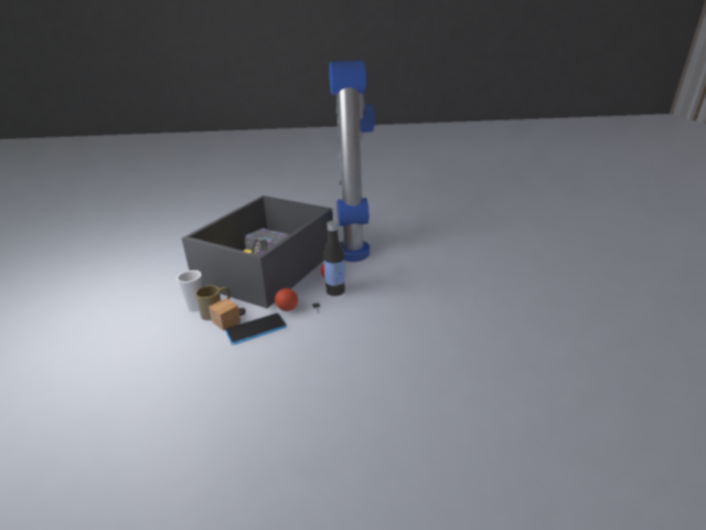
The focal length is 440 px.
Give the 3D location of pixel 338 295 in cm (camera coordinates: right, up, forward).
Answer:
(-4.6, -9.3, 135.1)

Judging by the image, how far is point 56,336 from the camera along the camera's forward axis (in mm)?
1207

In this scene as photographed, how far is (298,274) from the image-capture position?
4.640 feet

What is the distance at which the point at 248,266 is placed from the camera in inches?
49.39

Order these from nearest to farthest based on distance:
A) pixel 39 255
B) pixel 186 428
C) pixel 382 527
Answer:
pixel 382 527 → pixel 186 428 → pixel 39 255

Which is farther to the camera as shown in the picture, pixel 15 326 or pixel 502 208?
pixel 502 208

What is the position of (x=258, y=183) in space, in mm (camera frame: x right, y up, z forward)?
(-487, 419, 2282)

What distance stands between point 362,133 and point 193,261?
2.300ft

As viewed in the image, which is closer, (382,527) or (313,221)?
(382,527)

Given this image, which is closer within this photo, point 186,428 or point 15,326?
point 186,428

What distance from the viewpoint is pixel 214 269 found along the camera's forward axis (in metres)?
1.334

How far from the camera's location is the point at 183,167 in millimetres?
2563

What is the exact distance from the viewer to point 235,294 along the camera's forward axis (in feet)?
4.393

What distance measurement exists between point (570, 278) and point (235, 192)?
1536 millimetres

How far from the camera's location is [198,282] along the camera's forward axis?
4.117ft

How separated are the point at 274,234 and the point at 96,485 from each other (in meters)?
0.946

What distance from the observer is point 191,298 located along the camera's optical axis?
49.87 inches

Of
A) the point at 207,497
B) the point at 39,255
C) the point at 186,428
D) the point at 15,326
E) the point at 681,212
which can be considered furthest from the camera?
the point at 681,212

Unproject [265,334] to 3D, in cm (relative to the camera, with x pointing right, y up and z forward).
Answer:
(-23.6, -18.6, 119.0)

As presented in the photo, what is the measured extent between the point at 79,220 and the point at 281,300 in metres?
1.217

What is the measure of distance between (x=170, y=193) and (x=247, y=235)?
84.5cm

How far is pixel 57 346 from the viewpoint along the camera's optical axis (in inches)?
46.06

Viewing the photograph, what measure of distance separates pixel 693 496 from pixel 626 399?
0.226 meters
